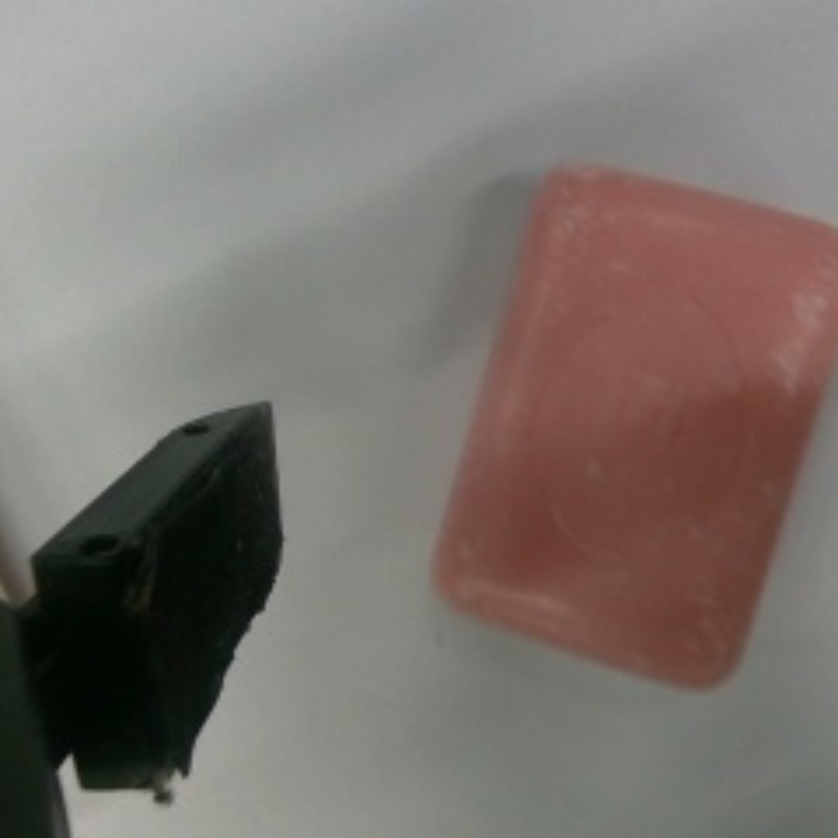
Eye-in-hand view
Quick one: is the pink soap bar under 7 centimetres wide? (Y/N) -> Y
How far is the pink soap bar from me, looking through this camera? In centimeters, please. Leave out the unit. -> 11.7
Measure the pink soap bar for me, longest side. In centimeters, please. Leave out the unit. -> 7.6
